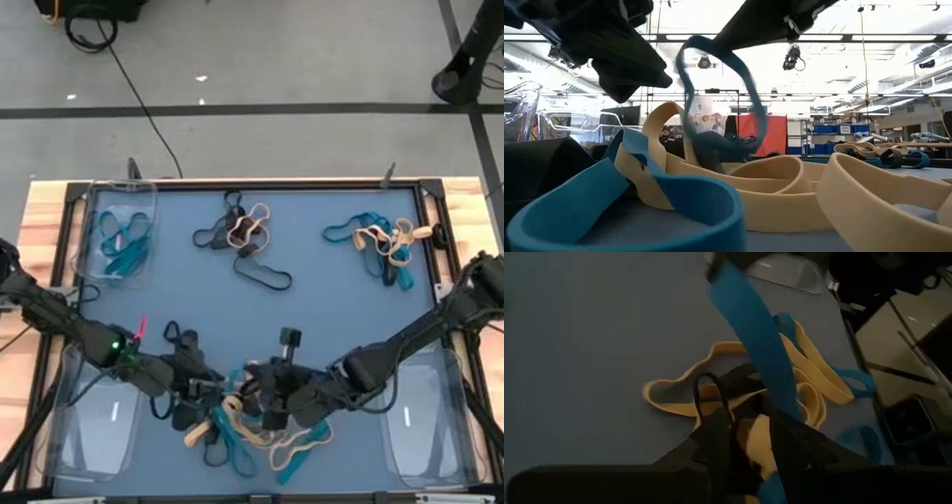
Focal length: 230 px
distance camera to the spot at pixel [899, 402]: 251 millimeters
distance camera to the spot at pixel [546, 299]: 245 millimeters
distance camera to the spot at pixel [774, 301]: 367 millimeters
